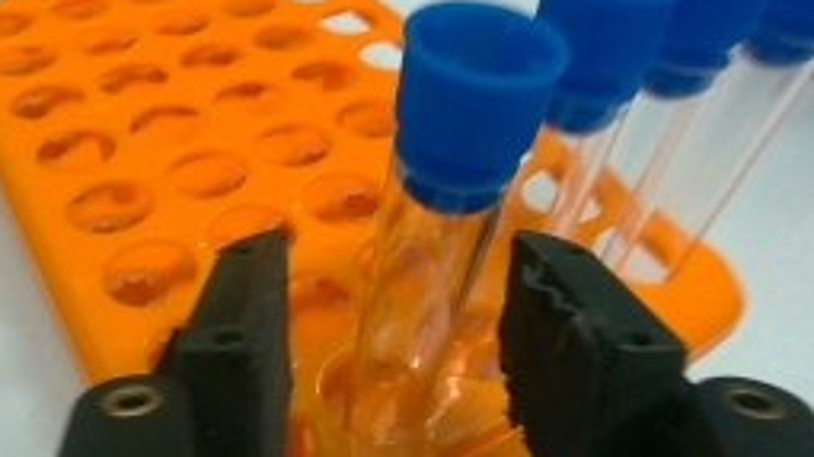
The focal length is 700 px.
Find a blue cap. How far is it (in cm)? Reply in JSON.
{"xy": [461, 30], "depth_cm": 7.1}
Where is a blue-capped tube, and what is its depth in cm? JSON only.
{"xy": [422, 273], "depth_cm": 8.8}
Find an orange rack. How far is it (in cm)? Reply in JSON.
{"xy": [173, 59], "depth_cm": 18.9}
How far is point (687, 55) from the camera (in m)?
0.09
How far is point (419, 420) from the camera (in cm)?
11.4
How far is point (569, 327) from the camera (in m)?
0.08
